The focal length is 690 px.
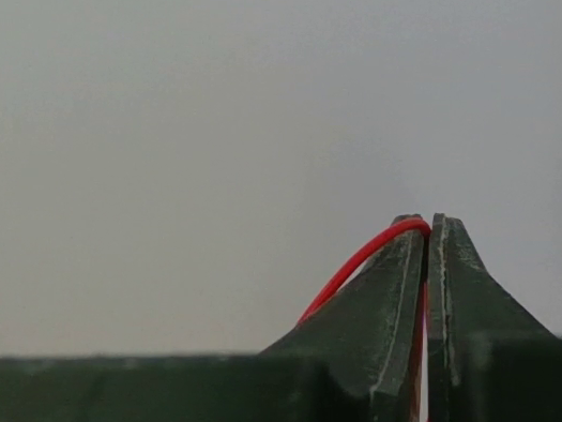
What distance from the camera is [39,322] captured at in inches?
19.62

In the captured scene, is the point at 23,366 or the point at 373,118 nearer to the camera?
the point at 23,366

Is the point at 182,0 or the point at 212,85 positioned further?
the point at 212,85

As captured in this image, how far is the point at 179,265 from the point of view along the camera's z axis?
47.7 cm

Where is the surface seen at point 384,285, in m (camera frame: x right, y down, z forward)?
(0.016, 0.011, 0.103)

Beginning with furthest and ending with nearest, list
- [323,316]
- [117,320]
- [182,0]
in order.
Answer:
[117,320], [182,0], [323,316]

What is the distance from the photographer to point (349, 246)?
0.475 meters

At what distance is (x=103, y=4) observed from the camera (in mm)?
378

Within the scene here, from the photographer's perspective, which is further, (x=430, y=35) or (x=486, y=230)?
(x=486, y=230)

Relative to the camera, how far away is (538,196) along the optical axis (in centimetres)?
45.8

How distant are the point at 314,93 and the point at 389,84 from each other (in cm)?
4.5

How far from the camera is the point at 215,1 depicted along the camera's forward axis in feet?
1.236

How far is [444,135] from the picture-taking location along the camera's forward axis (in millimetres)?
428

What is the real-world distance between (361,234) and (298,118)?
0.098m

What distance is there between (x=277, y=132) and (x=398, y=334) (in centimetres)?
34.4

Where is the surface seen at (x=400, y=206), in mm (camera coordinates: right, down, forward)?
(80, -3, 457)

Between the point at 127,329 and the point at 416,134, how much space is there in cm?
23.9

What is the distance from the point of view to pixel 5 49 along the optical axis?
1.283ft

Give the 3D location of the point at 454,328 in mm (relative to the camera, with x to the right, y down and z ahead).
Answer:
(21, 15, 84)

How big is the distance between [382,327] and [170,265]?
1.306 ft

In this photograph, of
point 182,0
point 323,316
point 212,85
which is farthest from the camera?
point 212,85

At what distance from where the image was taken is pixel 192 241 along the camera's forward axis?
0.466 metres

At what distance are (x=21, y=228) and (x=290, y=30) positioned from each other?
20.4 cm
